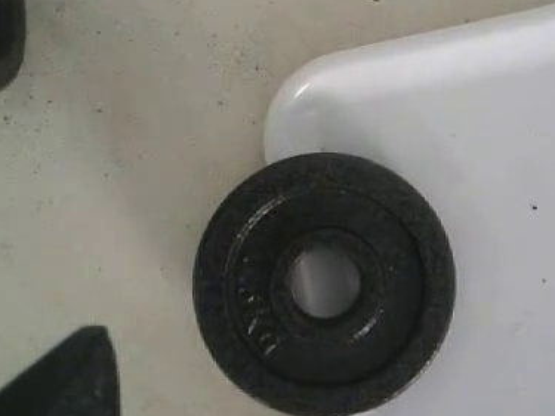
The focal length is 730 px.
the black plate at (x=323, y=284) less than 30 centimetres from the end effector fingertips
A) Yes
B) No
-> A)
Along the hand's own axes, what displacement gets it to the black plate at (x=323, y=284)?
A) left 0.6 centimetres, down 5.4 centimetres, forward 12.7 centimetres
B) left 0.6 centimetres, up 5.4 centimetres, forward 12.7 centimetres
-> A)
